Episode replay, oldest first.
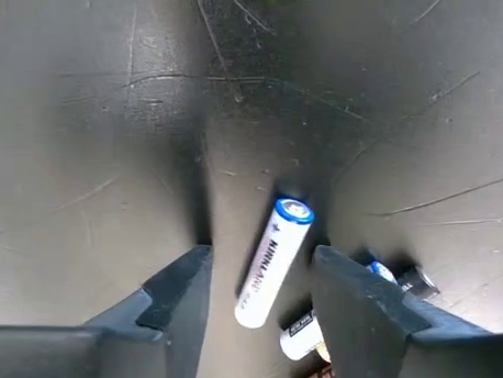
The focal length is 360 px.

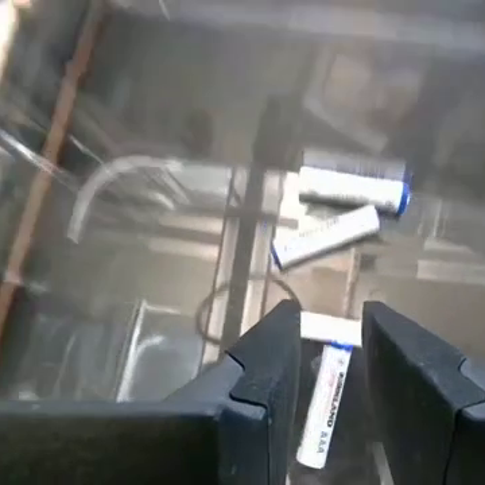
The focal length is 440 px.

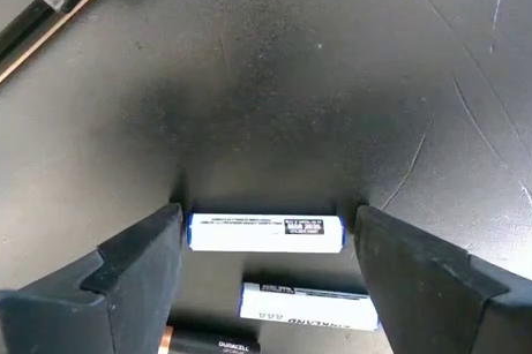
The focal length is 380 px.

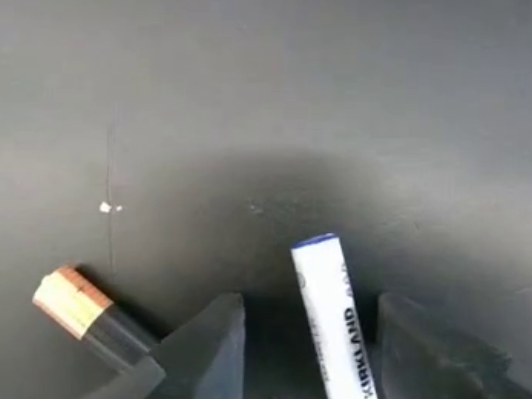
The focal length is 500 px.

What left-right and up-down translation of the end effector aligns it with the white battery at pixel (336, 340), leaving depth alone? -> 0.6 cm right and 0.2 cm down.
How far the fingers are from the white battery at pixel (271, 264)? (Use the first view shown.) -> Approx. 0.8 cm.
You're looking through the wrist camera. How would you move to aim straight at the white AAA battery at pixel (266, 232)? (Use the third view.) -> 0.1 cm left and 0.3 cm down.
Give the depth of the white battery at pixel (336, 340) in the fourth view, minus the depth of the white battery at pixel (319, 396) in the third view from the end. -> -6.1 cm.
